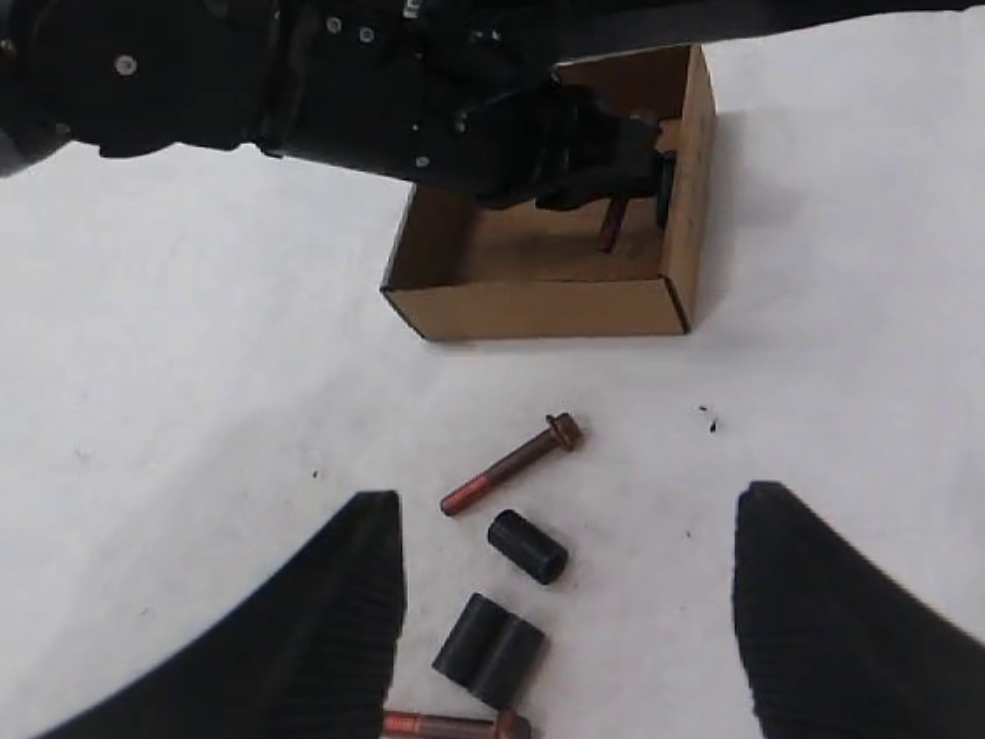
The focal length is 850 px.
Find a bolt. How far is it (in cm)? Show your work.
Pixel: (562, 433)
Edge pixels: (456, 514), (575, 422)
Span in pixels = √((575 − 456)² + (514 − 422)²) = 150 px
Physical span ≈ 7.0 cm
Depth = focal length × physical span / span in pixels = 850 × 7.0 / 150 = 39.7 cm
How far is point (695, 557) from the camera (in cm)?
35.3
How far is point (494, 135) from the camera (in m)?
0.353
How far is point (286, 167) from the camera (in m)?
0.582
